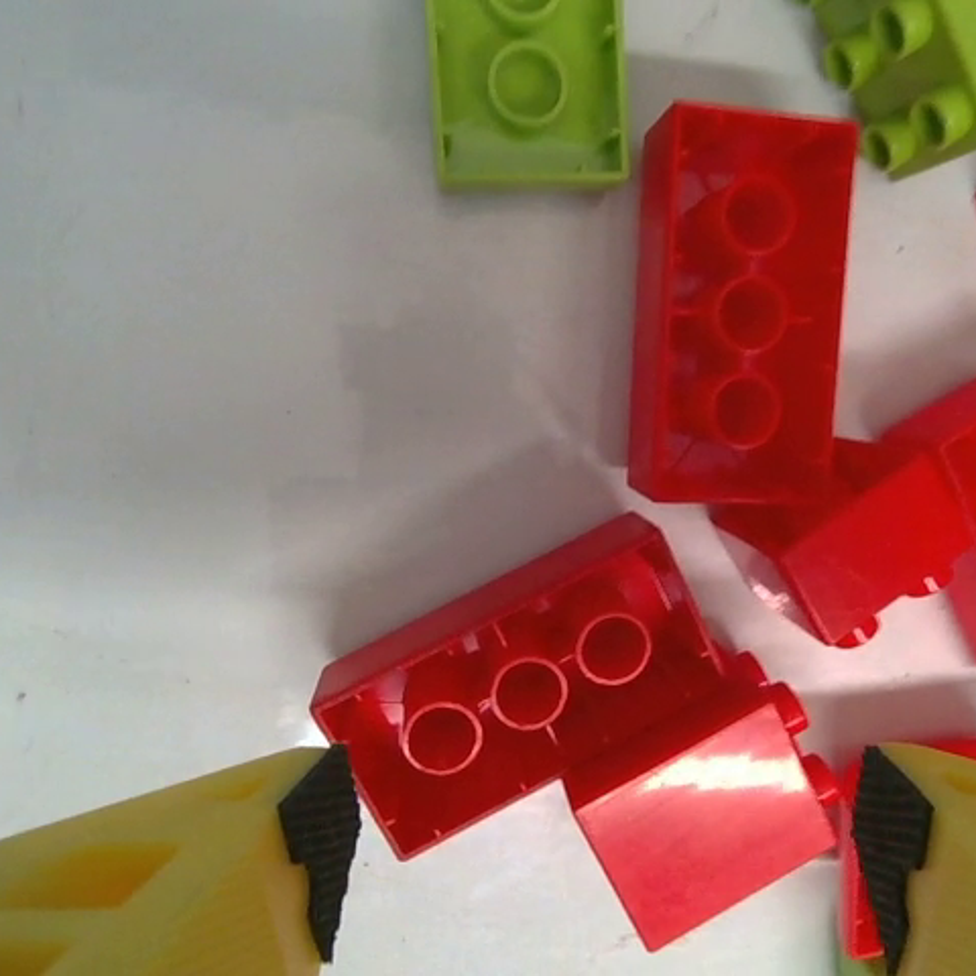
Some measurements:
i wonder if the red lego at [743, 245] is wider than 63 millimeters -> no
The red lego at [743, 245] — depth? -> 131 millimeters
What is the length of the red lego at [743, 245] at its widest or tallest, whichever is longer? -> 63 millimeters
